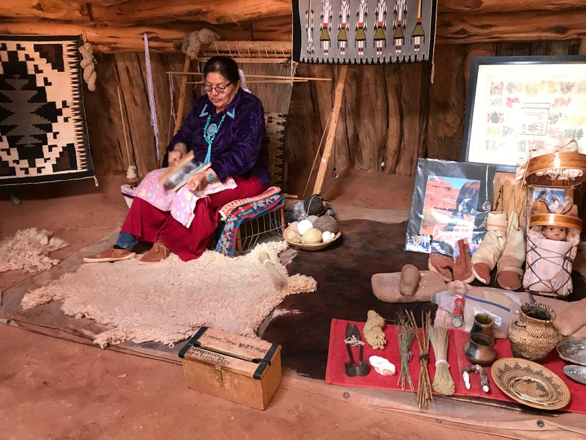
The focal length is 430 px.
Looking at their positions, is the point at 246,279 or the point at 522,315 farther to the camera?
the point at 246,279

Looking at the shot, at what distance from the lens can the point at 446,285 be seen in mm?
2525

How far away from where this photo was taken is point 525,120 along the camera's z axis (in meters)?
2.79

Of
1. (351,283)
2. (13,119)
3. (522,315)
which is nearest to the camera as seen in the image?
(522,315)

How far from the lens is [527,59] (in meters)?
2.71

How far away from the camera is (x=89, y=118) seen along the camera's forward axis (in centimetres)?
436

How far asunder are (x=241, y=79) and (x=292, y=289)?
1.52 meters

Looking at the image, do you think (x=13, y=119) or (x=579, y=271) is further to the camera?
(x=13, y=119)

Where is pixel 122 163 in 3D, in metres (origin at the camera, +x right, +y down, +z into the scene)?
(-1.83, -0.61, 4.61)

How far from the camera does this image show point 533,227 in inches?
97.8

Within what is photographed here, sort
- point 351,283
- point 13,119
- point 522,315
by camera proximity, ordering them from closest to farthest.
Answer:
point 522,315, point 351,283, point 13,119

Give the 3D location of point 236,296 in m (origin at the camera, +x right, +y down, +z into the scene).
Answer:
(-0.33, 0.45, 2.49)

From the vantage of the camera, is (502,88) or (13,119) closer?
(502,88)

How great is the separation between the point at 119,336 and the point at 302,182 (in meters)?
2.60

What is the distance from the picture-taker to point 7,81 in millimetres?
3510

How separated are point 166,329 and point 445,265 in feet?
5.62

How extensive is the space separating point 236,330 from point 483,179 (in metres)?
1.88

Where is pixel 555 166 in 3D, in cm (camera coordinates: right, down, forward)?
(144, -29, 234)

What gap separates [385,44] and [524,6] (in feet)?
2.96

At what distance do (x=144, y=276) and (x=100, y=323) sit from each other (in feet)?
1.55

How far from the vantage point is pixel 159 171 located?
2900 mm

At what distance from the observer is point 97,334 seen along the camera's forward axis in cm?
223

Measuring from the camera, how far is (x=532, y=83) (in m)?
2.74
